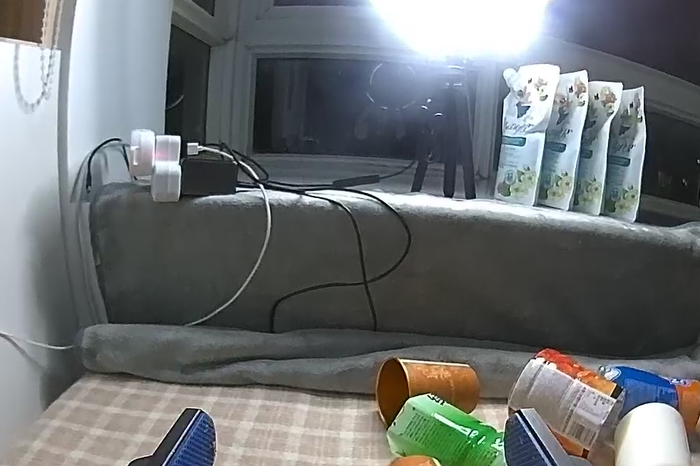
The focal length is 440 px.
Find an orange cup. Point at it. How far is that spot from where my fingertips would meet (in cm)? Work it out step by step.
Where the fingertips would meet: pixel (360, 411), depth ~ 13.1 cm
Orange cup: pixel (461, 390), depth ~ 40.5 cm
Ahead = object depth - fingertip depth = 40.5 - 13.1 = 27.4 cm
Right of the fingertips ~ 9.6 cm
Down from the fingertips ~ 5.4 cm
Total distance = sqrt(ahead**2 + right**2 + down**2) = sqrt(27.4**2 + 9.6**2 + 5.4**2) = 29.5 cm
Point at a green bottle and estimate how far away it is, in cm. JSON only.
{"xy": [433, 428], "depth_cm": 33.2}
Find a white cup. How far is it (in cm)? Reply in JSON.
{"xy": [651, 444], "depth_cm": 28.1}
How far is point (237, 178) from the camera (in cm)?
47.9
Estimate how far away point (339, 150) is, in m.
1.218
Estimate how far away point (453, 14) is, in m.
0.465
